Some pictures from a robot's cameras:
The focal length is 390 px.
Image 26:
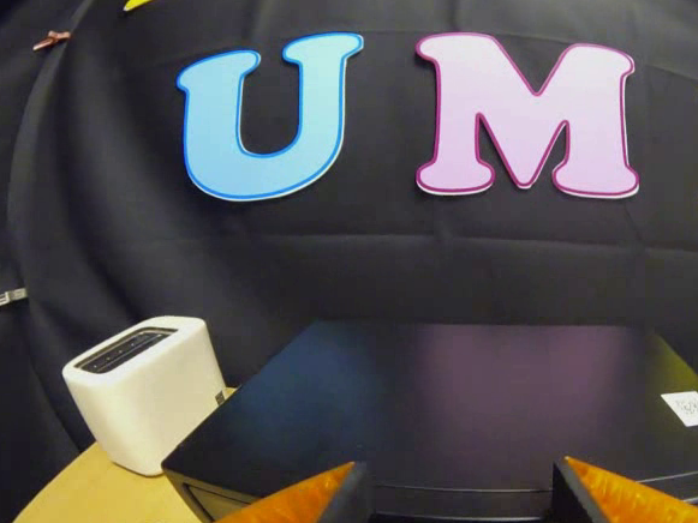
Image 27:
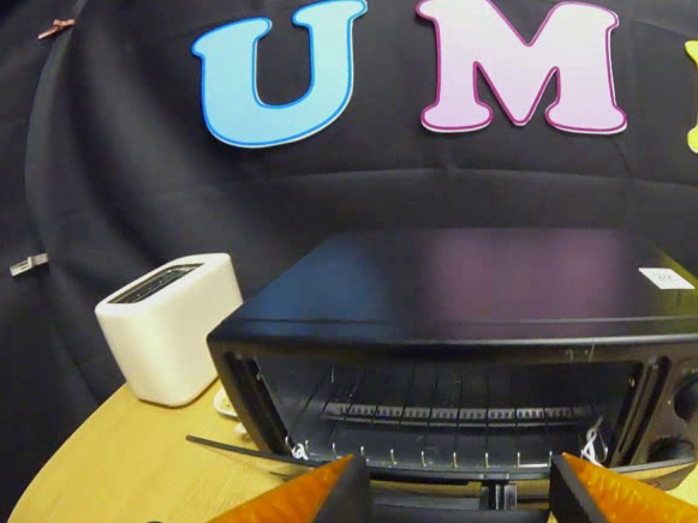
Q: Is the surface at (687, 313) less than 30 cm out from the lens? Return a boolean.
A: True
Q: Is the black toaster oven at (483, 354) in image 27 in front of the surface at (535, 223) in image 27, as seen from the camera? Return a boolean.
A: True
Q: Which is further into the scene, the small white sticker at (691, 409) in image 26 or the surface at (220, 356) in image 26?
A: It's the surface at (220, 356) in image 26.
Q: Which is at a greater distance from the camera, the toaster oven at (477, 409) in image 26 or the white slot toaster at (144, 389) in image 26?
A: The white slot toaster, I'd say.
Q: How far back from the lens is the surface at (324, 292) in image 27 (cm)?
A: 27.3 cm.
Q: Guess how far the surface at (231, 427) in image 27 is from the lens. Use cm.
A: The camera is 41.8 cm from the surface at (231, 427) in image 27.
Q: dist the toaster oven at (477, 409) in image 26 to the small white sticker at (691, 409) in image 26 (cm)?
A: ~13.1 cm
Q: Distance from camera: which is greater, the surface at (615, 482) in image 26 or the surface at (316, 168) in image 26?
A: The surface at (316, 168) in image 26.
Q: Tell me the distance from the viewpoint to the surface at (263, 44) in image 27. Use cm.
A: The surface at (263, 44) in image 27 sits about 62.9 cm away.
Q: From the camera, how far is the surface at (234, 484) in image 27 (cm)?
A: Depth: 32.4 cm.
